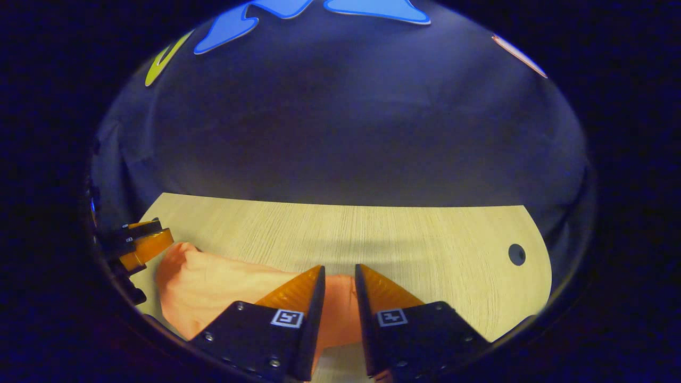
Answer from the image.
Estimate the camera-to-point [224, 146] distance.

23.6 centimetres

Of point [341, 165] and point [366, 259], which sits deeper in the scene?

point [341, 165]

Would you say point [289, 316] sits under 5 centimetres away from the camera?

no

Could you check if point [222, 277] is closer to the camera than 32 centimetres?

yes

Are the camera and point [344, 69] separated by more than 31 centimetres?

no

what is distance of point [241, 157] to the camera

25.1 centimetres

